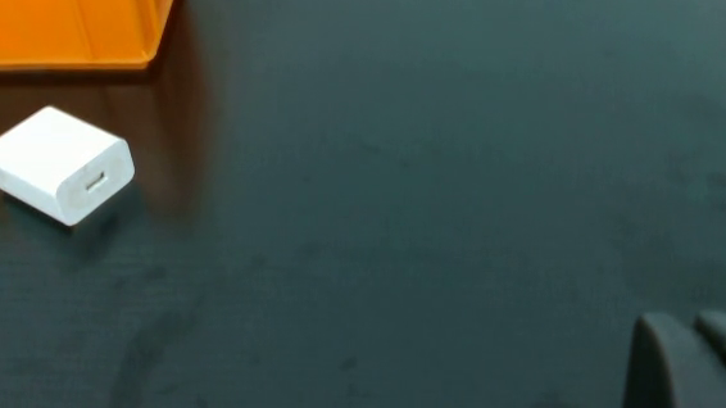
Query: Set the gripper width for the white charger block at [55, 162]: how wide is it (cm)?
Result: 6.3 cm
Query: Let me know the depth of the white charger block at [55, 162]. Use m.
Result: 0.391 m
